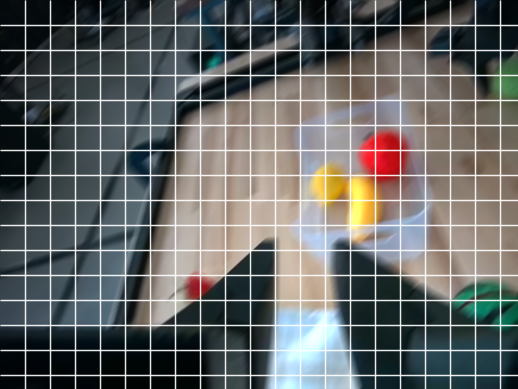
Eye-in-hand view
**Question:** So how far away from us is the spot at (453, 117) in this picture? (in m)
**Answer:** 0.48

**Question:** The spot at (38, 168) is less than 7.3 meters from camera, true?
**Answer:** Yep

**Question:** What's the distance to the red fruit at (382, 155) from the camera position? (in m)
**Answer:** 0.43

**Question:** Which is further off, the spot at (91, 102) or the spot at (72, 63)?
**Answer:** spot at (72, 63)

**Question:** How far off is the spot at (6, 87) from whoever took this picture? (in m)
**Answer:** 4.19

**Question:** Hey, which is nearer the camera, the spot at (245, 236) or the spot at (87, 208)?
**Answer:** spot at (245, 236)

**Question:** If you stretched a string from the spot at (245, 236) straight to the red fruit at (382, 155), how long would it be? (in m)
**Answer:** 0.22

